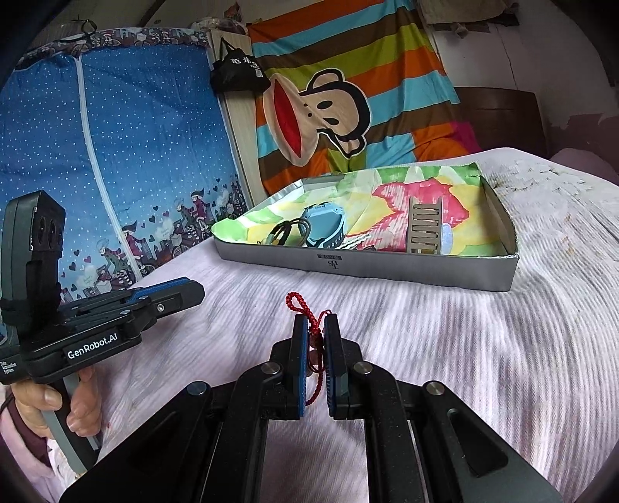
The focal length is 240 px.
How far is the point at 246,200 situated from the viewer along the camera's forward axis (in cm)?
136.6

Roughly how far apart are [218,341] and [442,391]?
17.3 cm

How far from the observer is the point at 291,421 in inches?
4.64

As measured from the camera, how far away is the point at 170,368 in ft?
0.51

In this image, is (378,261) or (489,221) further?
(489,221)

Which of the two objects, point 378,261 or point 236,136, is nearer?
point 378,261

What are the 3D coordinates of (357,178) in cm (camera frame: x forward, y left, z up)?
(40.3, -8.3, 14.8)

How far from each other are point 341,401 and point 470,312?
0.387 ft

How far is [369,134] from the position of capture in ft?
4.01

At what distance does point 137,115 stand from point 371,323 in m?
1.10

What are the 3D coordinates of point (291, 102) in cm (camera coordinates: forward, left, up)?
(124.7, 11.9, 98.8)

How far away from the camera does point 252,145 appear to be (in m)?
1.33

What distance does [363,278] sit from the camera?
0.20 meters

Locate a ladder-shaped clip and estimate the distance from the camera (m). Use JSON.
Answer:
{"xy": [424, 226], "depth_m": 0.173}

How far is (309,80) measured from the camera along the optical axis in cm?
125.4

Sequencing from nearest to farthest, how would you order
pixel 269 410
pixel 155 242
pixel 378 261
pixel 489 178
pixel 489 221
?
pixel 269 410 → pixel 378 261 → pixel 489 221 → pixel 489 178 → pixel 155 242

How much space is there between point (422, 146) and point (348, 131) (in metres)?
0.47

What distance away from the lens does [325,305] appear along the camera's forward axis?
186 mm
